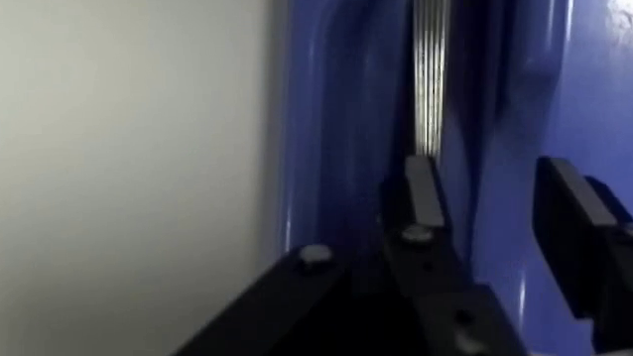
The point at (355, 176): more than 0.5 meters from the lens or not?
No.
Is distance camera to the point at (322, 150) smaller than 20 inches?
Yes.
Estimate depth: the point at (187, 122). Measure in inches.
I'd estimate 10 inches.
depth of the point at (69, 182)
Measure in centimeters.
Looks like 25 centimeters.
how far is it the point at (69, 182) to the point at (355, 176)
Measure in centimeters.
About 10 centimeters, straight-line.
